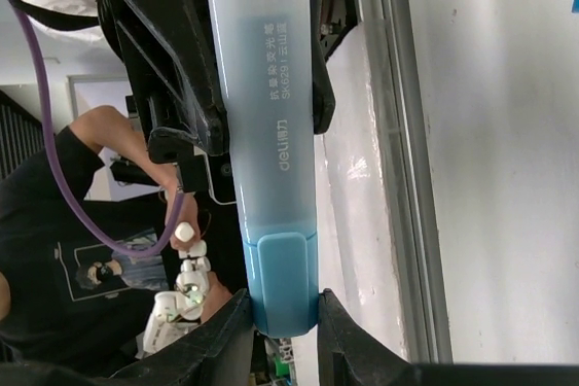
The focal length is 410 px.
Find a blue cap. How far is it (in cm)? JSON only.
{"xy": [282, 265], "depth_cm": 12.5}
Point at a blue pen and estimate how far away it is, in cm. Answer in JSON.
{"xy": [261, 35], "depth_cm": 9.6}
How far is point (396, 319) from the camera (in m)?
0.353
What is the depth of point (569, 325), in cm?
19.2
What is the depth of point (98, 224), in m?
0.952
